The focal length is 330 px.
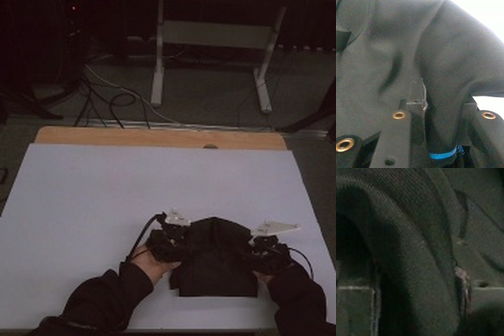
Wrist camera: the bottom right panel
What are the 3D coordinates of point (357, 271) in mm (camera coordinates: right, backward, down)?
(-16, -84, 5)

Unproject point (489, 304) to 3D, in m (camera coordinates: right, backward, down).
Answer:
(0.016, -0.080, 0.012)

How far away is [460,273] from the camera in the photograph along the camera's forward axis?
0.279 feet

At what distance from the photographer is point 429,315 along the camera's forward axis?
0.248ft

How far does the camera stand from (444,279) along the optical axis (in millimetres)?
78

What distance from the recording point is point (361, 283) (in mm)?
79

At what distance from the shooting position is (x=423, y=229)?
0.078 metres

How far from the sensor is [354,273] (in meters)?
0.084

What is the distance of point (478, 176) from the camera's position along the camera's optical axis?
0.567ft

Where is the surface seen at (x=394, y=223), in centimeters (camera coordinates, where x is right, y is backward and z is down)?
(-0.6, -7.4, -0.6)

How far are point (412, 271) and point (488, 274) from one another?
2.1cm

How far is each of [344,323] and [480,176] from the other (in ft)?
0.418

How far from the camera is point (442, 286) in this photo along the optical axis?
0.253ft

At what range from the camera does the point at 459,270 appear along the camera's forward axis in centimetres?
8.6
